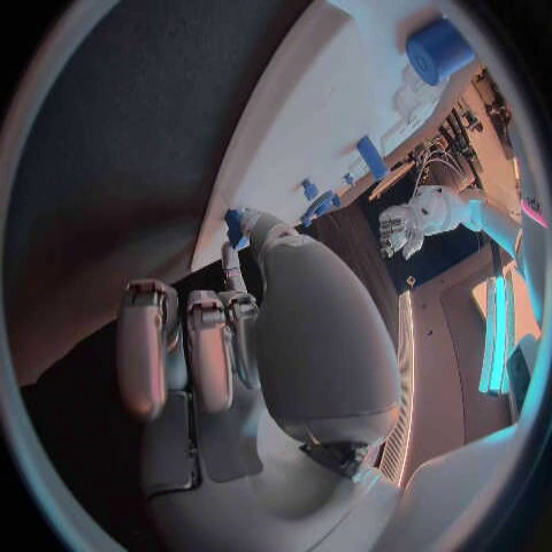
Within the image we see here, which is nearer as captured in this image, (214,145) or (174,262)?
(214,145)

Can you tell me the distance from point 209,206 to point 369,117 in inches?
5.66

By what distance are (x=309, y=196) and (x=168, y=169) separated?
111mm

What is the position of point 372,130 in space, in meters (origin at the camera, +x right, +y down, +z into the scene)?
(0.098, -0.114, 0.108)

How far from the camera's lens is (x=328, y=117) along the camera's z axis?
0.069 m

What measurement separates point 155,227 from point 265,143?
3.27 inches

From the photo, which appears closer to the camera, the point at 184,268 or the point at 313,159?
the point at 313,159

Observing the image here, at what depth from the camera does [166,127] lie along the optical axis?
44mm

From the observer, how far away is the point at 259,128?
0.061 m

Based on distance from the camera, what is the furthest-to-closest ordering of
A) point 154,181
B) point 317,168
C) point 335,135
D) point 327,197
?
1. point 327,197
2. point 317,168
3. point 335,135
4. point 154,181

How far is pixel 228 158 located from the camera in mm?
79

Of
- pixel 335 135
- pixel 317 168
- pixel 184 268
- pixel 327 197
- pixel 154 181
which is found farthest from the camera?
pixel 327 197

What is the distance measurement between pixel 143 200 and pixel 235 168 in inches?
2.14

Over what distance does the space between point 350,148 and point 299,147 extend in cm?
8.1

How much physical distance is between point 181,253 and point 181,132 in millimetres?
105

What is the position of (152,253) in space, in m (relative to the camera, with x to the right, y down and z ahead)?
(-0.098, -0.014, 0.104)

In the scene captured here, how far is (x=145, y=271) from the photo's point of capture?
4.50 inches

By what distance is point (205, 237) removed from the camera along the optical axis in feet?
0.448

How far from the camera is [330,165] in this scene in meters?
0.133

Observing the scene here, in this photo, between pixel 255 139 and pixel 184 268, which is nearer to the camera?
pixel 255 139

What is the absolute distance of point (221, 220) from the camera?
0.426 ft

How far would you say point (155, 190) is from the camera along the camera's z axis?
0.066 meters

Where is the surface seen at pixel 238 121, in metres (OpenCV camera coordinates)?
(-0.017, -0.064, 0.065)
